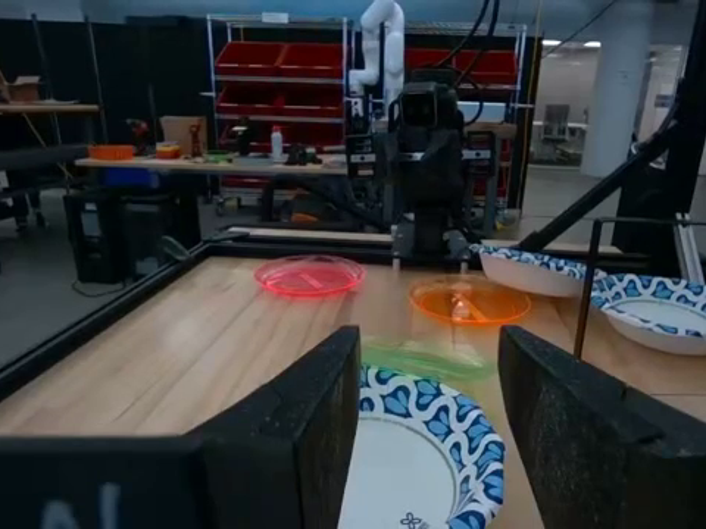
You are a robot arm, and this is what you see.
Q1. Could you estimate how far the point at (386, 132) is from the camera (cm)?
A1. around 57.9 cm

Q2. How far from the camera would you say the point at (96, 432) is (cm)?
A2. around 38.3 cm

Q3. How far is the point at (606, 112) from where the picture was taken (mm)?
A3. around 3936 mm

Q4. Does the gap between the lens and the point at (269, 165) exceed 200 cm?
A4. yes

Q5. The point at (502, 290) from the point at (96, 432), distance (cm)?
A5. around 49.8 cm

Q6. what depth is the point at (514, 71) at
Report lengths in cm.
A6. around 318.9 cm

